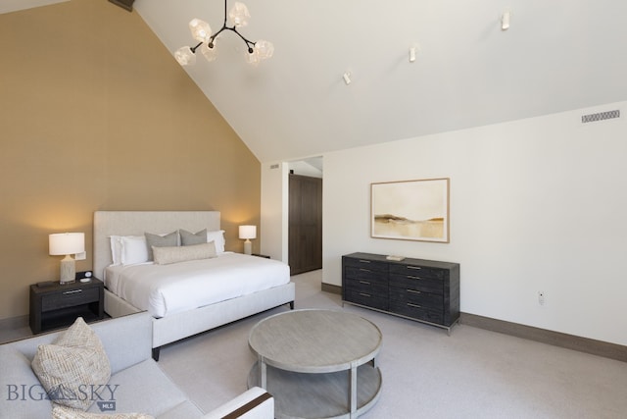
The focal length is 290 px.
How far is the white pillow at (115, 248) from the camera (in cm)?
386.5
